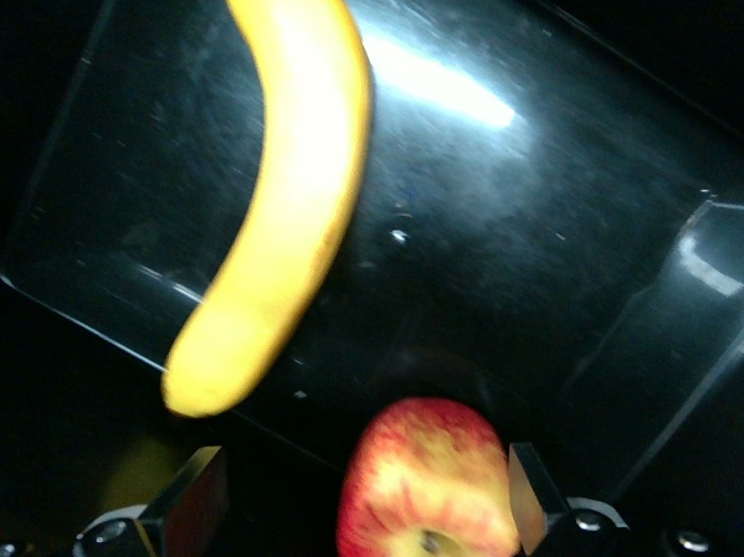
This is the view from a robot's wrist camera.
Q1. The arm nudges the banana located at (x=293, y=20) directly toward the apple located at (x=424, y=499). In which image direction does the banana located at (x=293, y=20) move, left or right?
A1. Right.

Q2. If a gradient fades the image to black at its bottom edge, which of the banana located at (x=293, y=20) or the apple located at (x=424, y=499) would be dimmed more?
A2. The apple.

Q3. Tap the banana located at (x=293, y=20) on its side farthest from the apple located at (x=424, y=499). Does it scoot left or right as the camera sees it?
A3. Right.

